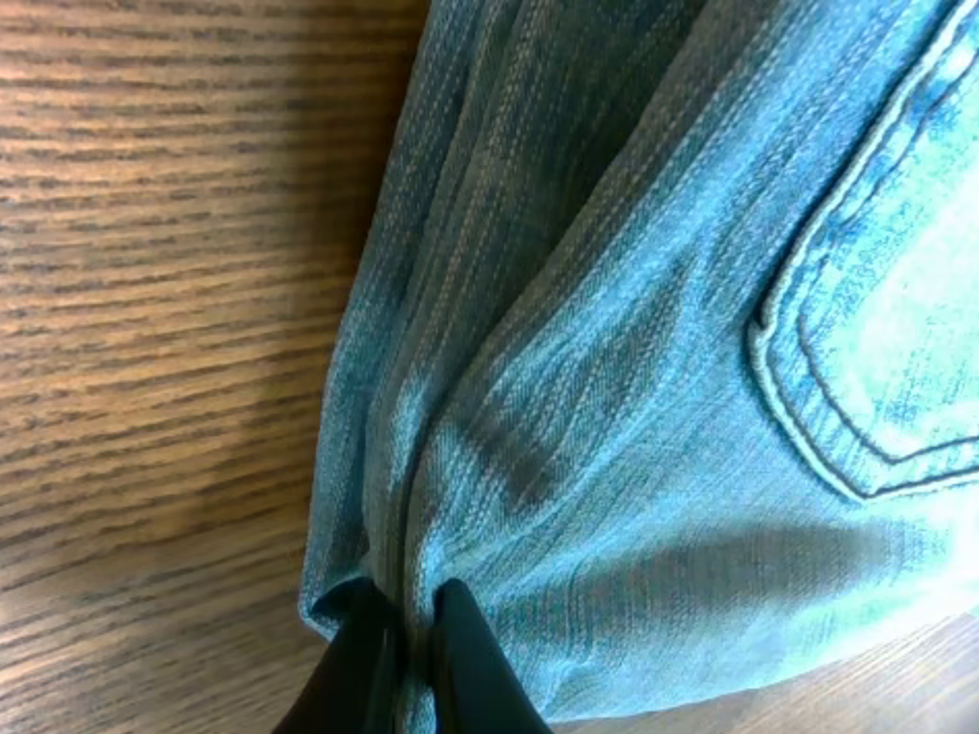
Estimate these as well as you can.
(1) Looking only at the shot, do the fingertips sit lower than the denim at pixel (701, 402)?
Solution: Yes.
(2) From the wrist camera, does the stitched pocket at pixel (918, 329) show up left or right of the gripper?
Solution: Right, judging by the image.
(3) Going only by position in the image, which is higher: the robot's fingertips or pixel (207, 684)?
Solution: The robot's fingertips are higher in the image.
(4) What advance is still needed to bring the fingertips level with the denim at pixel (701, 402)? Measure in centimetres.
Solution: Approximately 2.8 cm.
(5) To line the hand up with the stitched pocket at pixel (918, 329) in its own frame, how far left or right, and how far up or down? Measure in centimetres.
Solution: Aligning the claw with the stitched pocket at pixel (918, 329) in the tool frame takes 10.0 cm right and 2.2 cm up.
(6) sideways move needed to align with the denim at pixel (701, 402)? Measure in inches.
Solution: 1.9 in right to line up with the denim at pixel (701, 402).
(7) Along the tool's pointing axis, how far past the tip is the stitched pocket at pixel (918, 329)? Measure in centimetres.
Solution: Something like 5.2 cm.
